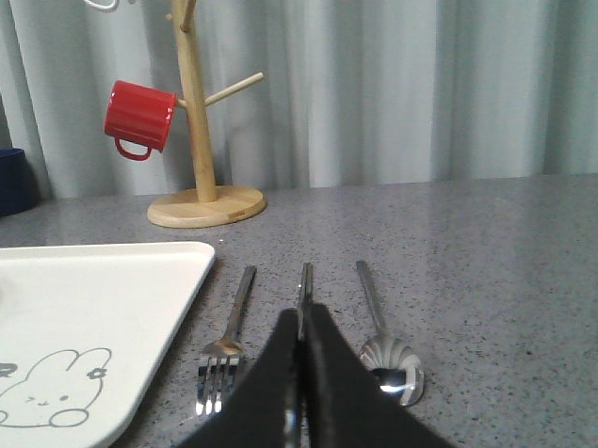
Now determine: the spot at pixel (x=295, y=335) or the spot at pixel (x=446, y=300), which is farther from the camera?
spot at pixel (x=446, y=300)
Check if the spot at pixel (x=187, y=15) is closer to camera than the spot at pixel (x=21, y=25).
Yep
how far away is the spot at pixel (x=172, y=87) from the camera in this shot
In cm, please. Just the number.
64.8
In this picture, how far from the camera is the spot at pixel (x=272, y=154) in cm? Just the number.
67.7
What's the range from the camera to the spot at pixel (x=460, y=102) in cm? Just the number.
65.3
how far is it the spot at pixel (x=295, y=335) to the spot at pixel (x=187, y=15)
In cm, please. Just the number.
50.1
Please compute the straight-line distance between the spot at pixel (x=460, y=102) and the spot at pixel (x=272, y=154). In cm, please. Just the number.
27.5
